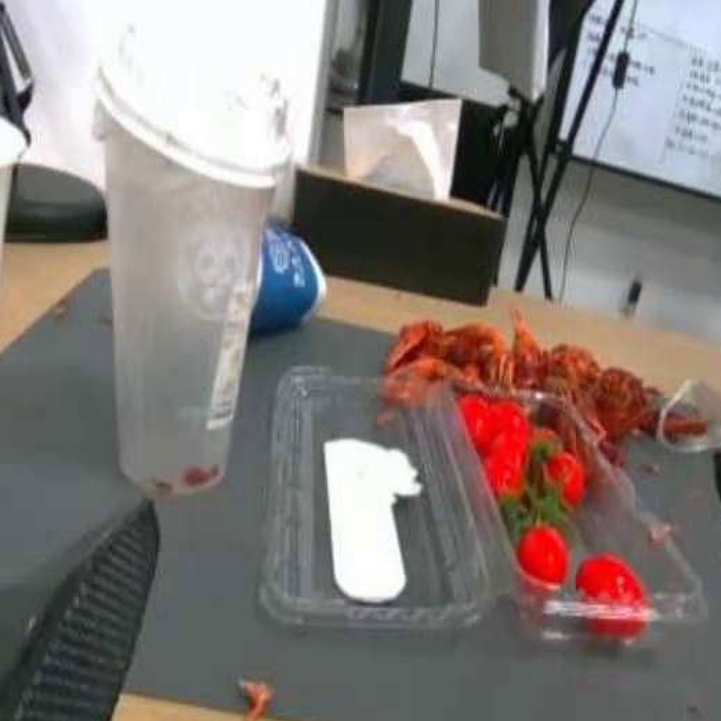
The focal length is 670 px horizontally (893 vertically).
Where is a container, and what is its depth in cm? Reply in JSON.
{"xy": [448, 529], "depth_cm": 34.8}
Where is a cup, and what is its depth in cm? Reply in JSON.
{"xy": [195, 142], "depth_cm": 27.7}
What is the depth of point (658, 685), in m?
0.311
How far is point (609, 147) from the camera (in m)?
2.483
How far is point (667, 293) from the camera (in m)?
2.863
